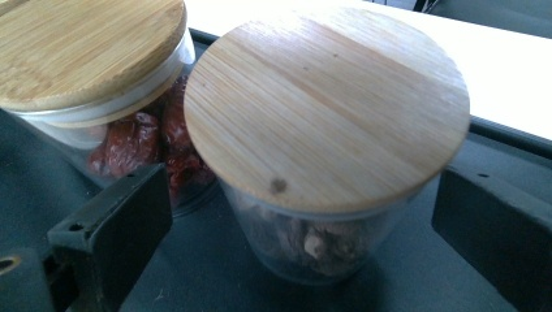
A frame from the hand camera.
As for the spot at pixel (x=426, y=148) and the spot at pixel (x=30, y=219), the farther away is the spot at pixel (x=30, y=219).
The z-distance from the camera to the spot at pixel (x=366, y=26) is 8.1 cm.
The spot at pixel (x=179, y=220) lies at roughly 14.4 cm from the camera.
